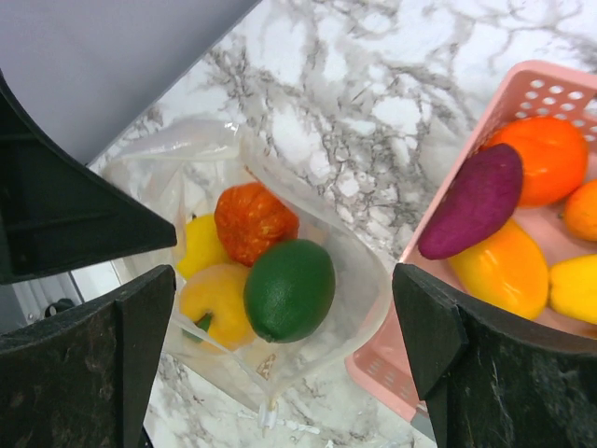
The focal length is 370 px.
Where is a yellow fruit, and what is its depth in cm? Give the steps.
Pixel: (573, 296)
Edges: (573, 259), (573, 317)
Size in pixels = 317 - 259 = 58 px
Actual size ≈ 4.5 cm
Distance from the camera = focal length * actual size / size in pixels = 370 * 4.5 / 58 = 28.7 cm
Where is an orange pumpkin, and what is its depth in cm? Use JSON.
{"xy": [254, 221], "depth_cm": 30.5}
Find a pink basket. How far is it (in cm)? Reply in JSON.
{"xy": [537, 88], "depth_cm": 30.5}
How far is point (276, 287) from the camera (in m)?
0.260
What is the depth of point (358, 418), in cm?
35.3
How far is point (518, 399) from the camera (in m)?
0.067
